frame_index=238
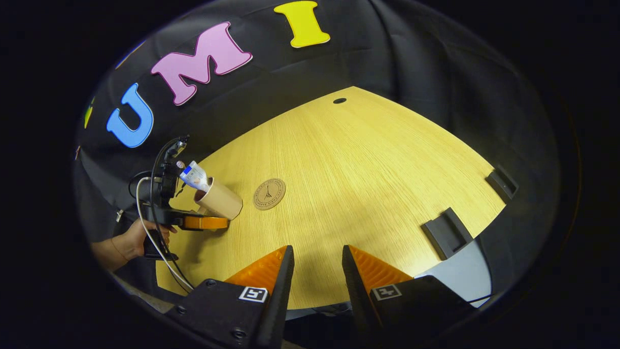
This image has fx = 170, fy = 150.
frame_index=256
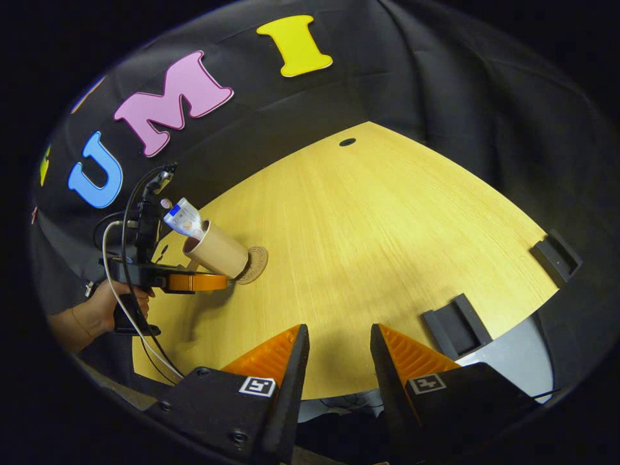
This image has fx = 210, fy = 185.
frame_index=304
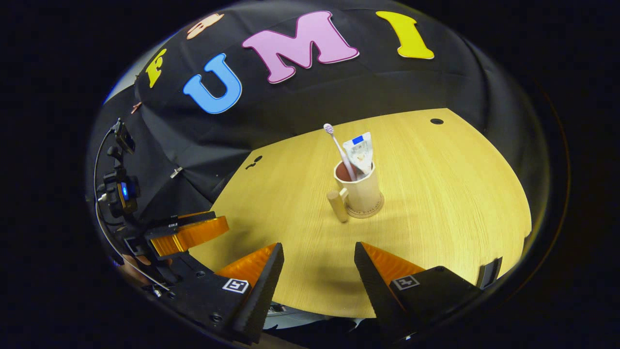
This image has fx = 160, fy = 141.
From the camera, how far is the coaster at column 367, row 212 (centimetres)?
31.2
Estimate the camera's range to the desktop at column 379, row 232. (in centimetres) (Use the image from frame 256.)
30.4
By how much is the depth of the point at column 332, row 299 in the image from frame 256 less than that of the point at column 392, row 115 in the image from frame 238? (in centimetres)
13.3
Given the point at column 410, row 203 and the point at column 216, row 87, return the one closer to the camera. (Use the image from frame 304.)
point at column 410, row 203
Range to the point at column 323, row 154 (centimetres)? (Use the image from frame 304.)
56.5
